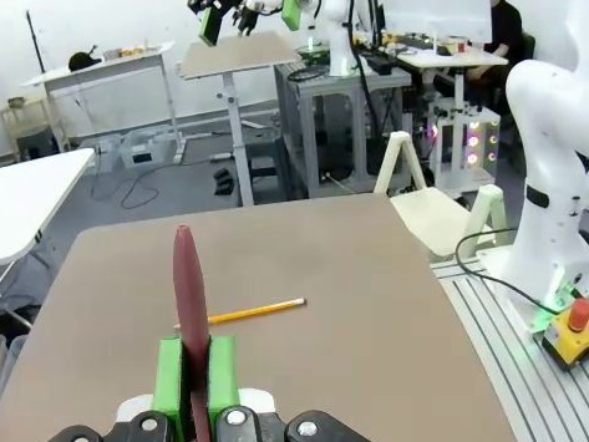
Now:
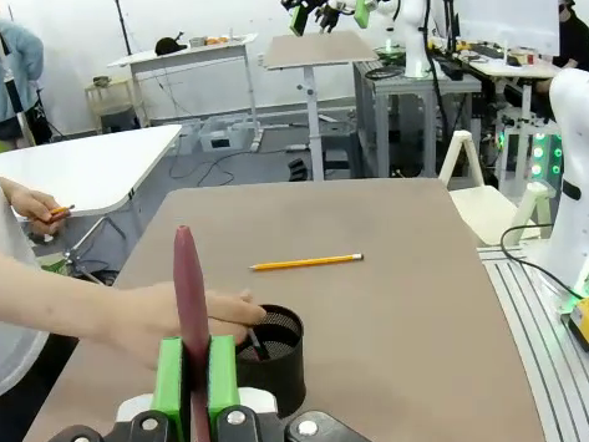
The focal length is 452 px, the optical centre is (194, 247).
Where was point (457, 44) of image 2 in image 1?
[383, 37]
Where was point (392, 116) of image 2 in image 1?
[318, 117]
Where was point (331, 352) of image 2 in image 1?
hidden
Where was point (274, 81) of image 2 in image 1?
[193, 90]
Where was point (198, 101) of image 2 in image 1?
[116, 115]
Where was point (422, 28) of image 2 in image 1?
[347, 23]
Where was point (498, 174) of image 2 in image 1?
[433, 167]
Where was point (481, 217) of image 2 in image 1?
[428, 224]
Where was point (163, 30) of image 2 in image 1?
[76, 45]
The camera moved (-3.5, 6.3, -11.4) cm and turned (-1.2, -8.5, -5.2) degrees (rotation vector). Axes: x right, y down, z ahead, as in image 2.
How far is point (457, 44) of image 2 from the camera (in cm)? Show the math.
Same point in image 1: (383, 37)
Lens distortion: too large to triangulate
Estimated depth ≈ 223.1 cm
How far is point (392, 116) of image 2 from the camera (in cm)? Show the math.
Same point in image 1: (318, 117)
Lens distortion: too large to triangulate
Estimated depth ≈ 272.9 cm
